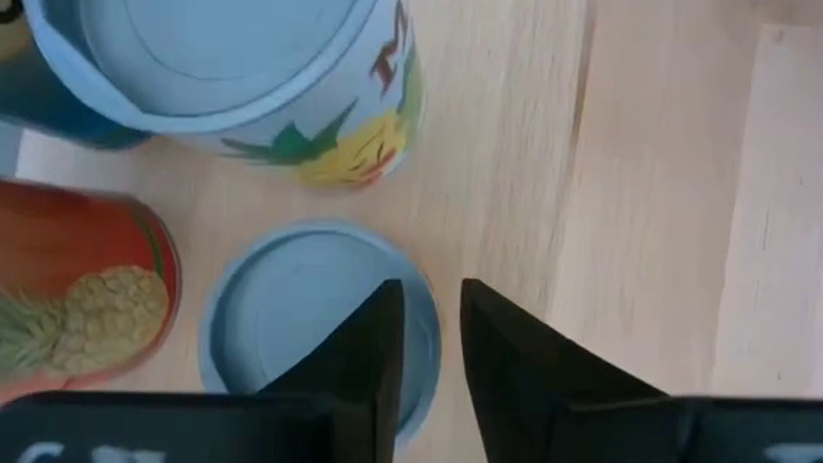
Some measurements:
<question>Holding the pale-lidded can at (288, 319) in place, would the gripper need a rightward shift to come in line with it? (Y/N)</question>
<answer>N</answer>
<question>hand right of the orange pineapple can at (38, 313)? (Y/N)</question>
<answer>Y</answer>
<question>How should the gripper move laterally to back off from the colourful mix can at (209, 39): to the right or to the left?</question>
<answer>Right</answer>
<question>Based on this camera view, which vertical direction (down or up) decreases the gripper's distance from the pale-lidded can at (288, 319)?</question>
<answer>Down</answer>
<question>Taking the colourful mix can at (209, 39) as the starting point, is the orange pineapple can at (38, 313) up or down in the frame?</question>
<answer>Down</answer>
<question>How does the colourful mix can at (209, 39) compare with the pale-lidded can at (288, 319) in distance from the camera? Answer closer or farther.</question>
<answer>Closer</answer>
<question>The colourful mix can at (209, 39) is the goal; which way does the orange pineapple can at (38, 313) move relative to the camera: farther or closer?</question>
<answer>Closer</answer>
